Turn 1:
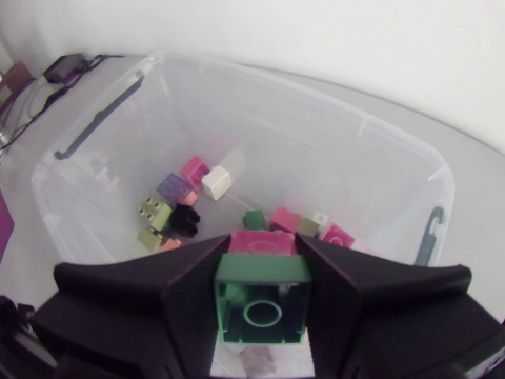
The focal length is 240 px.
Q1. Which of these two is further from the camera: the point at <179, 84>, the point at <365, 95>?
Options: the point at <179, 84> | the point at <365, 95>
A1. the point at <365, 95>

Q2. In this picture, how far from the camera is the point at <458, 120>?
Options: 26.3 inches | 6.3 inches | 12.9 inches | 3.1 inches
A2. 12.9 inches

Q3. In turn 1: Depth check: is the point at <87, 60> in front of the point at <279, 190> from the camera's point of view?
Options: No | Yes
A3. No

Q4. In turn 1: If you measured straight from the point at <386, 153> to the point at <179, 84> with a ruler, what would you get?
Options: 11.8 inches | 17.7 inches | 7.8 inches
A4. 7.8 inches

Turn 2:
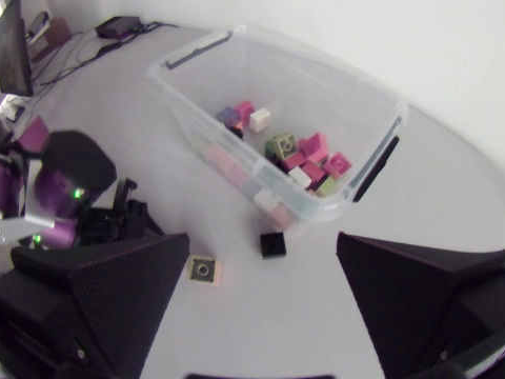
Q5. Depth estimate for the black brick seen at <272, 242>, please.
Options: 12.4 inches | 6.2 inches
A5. 12.4 inches

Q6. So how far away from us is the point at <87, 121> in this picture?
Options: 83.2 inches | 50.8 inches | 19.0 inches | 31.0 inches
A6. 19.0 inches

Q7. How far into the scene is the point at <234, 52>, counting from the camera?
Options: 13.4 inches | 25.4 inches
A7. 13.4 inches

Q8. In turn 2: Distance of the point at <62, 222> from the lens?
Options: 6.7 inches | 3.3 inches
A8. 6.7 inches

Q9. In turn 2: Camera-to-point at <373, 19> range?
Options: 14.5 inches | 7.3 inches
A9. 14.5 inches

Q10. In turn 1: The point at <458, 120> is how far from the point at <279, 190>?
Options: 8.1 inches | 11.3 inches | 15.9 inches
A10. 15.9 inches

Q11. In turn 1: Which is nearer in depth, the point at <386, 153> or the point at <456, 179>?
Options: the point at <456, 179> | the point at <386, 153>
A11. the point at <386, 153>

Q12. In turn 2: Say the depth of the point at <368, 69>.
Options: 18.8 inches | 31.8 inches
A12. 18.8 inches

